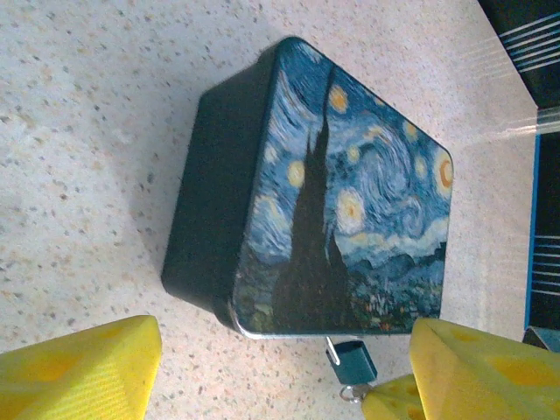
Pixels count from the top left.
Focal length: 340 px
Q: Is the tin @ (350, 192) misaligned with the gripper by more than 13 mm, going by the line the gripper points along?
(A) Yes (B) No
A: (A)
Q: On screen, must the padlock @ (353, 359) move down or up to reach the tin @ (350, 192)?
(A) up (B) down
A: (A)
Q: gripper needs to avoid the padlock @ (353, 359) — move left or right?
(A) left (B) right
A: (A)
